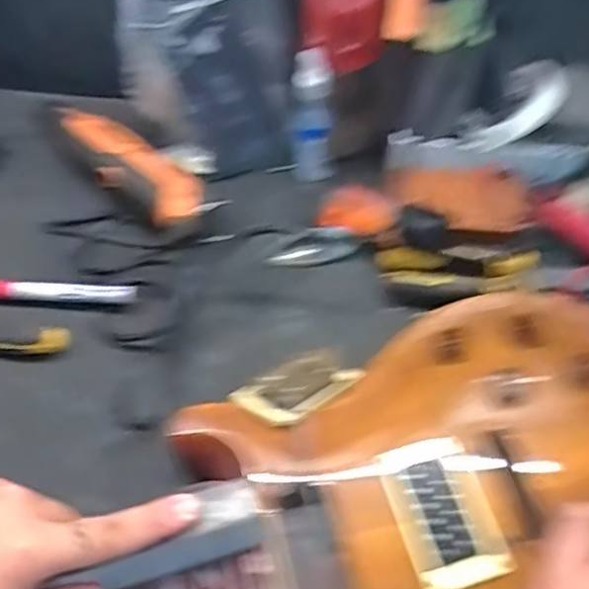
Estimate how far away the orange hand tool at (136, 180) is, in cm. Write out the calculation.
Edge pixels: (49, 113), (198, 221)
Actual span parallel to the image plane: about 17.7 cm
Apparent span = sqrt((198 - 49)^2 + (221 - 113)^2) = 184 px
Focal length: about 650 px
Distance from the camera = focal length * actual span / apparent span = 650 * 17.7 / 184 = 62.5 cm
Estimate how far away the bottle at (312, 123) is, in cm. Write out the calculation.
Edge pixels: (313, 47), (310, 182)
Actual span parallel to the image plane: about 12.8 cm
Apparent span = sqrt((313 - 310)^2 + (182 - 47)^2) = 135 px
Distance from the camera = focal length * actual span / apparent span = 650 * 12.8 / 135 = 61.6 cm
